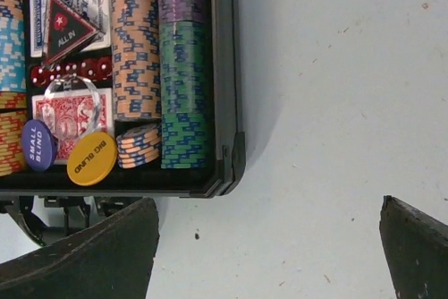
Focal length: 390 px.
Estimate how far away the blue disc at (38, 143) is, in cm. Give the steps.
Real size ≈ 4.6 cm
Edge pixels: (30, 119), (47, 169)
Size in pixels = √((47 − 30)² + (169 − 119)²) = 53 px
Distance = focal length × real size ÷ size in pixels = 390 × 4.6 ÷ 53 = 33.8 cm
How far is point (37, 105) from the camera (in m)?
0.352
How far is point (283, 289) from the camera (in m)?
0.309
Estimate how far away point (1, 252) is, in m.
0.408
